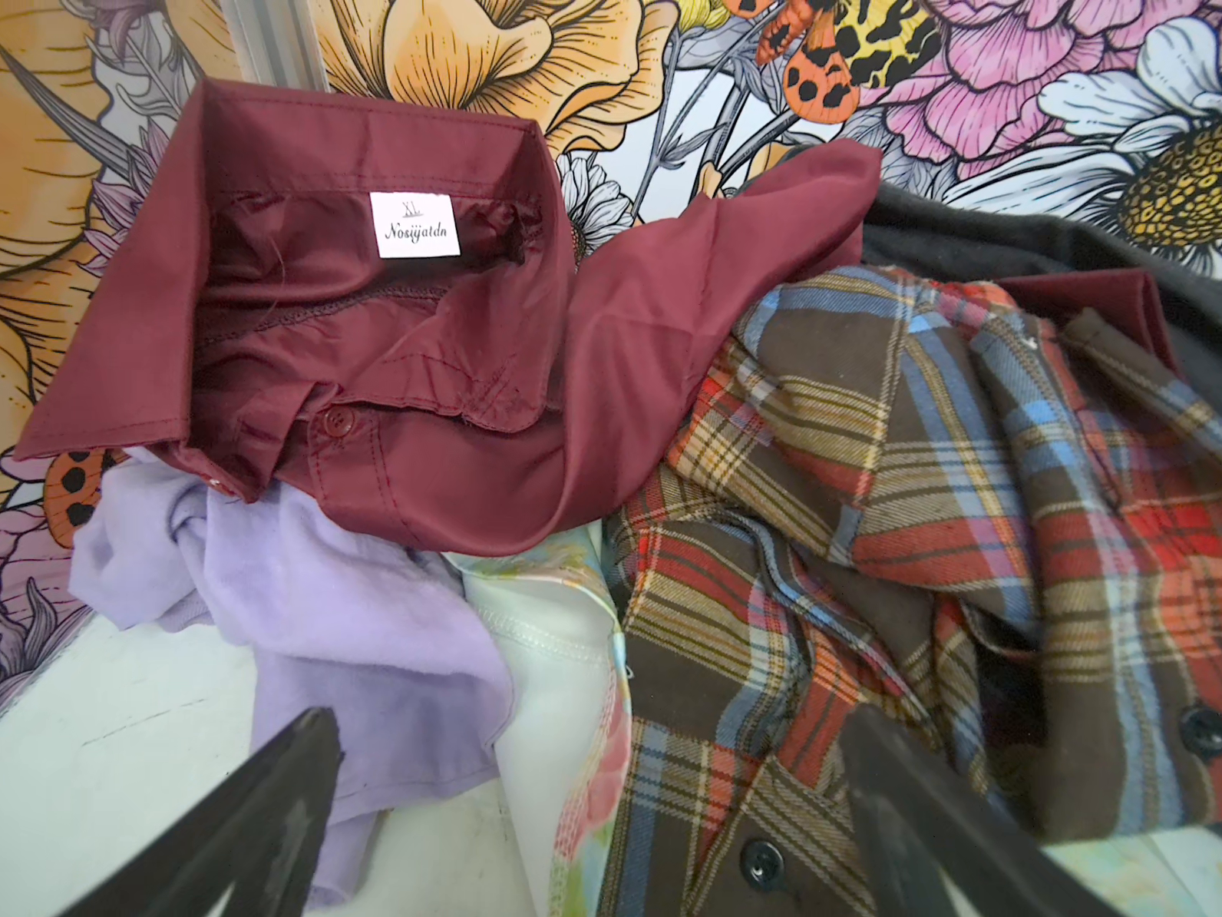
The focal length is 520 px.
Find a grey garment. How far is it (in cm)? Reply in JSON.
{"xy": [936, 241], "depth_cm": 23.7}
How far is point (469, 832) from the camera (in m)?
0.178
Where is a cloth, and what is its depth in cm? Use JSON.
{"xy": [465, 395], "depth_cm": 20.3}
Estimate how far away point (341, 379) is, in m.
0.192
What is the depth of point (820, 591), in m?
0.188
